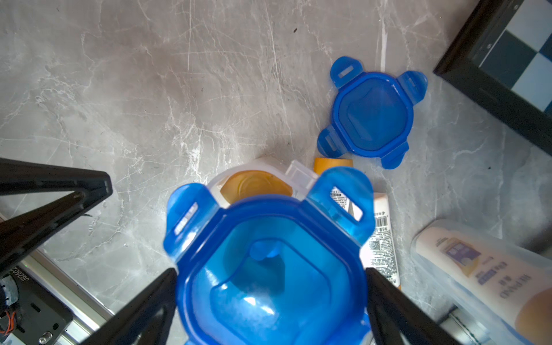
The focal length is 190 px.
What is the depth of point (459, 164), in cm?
22.1
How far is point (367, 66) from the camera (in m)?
0.21
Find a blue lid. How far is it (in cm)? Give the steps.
Position in the image: (372, 114)
Opposite edges: (333, 106), (412, 123)
Size in pixels = √((412 − 333)² + (123 − 106)²) = 81 px
Actual size ≈ 8.5 cm
Depth = focal length × actual size / size in pixels = 190 × 8.5 / 81 = 19.9 cm
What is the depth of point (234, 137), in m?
0.23
